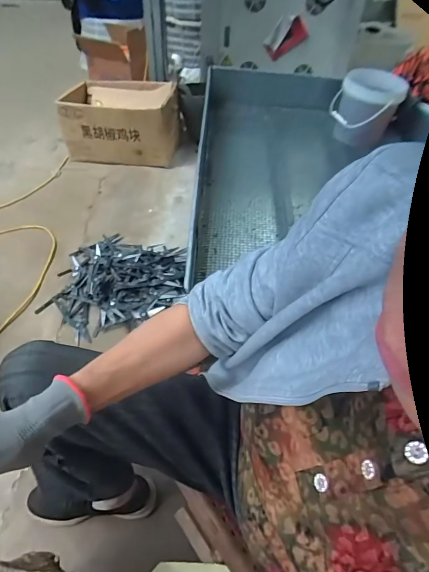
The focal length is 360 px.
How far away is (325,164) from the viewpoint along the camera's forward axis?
54.52 inches

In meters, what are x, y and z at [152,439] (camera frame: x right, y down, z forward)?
(-0.080, 0.199, 0.473)

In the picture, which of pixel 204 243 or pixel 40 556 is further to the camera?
pixel 204 243

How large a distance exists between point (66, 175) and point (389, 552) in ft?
5.36

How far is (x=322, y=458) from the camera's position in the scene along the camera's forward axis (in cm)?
27.3

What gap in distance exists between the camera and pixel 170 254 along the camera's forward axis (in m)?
1.24

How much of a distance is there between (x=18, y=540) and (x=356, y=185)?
2.853ft

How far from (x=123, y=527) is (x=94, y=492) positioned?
186mm

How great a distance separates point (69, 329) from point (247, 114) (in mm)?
1129

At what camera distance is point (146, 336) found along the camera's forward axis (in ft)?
1.31

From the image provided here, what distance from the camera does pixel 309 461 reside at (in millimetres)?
281

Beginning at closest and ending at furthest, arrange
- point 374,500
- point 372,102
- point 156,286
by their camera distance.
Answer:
point 374,500
point 156,286
point 372,102

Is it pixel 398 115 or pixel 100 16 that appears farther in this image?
pixel 100 16

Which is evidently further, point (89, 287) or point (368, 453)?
point (89, 287)

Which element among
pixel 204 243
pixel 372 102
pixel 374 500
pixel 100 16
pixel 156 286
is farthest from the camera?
pixel 100 16

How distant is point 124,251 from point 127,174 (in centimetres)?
52.5

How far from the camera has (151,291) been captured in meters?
1.13

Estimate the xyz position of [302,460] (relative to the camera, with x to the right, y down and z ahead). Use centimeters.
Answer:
(6.9, 13.7, 28.6)

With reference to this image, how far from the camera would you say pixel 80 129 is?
60.08 inches

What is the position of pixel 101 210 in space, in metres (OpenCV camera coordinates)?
(-0.444, -0.298, 1.432)

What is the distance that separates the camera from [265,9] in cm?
177.0

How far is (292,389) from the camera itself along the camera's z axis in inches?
10.84

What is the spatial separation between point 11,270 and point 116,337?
574 millimetres
